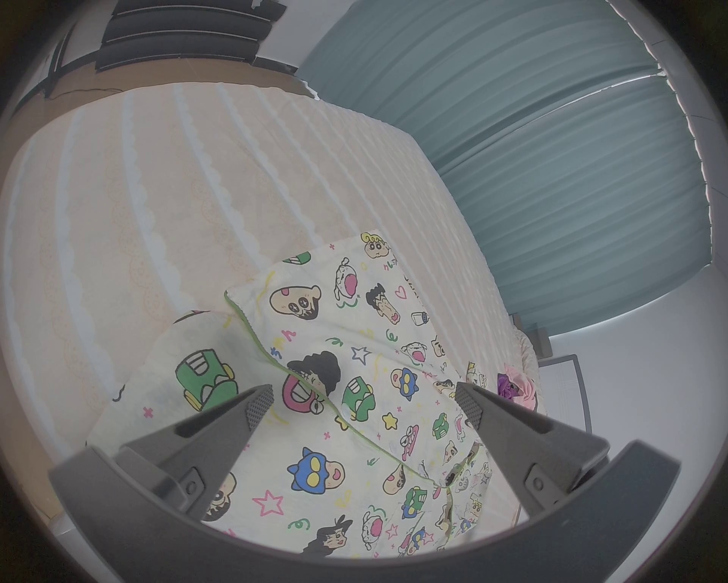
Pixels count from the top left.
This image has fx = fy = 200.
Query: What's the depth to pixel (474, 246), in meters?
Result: roughly 0.95m
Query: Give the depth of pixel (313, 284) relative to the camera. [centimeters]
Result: roughly 20cm
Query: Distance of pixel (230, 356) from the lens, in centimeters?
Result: roughly 12cm
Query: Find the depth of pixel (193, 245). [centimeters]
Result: roughly 13cm
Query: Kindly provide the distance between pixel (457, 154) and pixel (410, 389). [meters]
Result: roughly 1.49m
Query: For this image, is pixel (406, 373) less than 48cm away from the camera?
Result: yes
